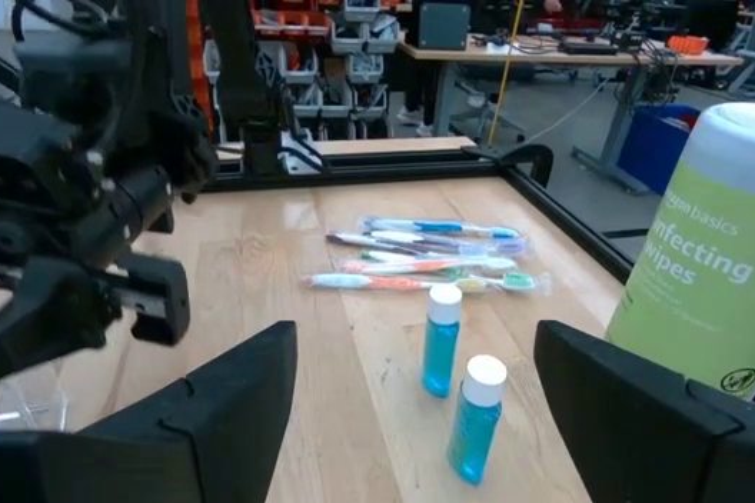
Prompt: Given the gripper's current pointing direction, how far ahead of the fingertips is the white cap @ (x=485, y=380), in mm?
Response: 124 millimeters.

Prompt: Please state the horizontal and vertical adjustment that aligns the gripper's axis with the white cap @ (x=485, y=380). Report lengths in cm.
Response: Right: 5.5 centimeters and down: 9.9 centimeters.

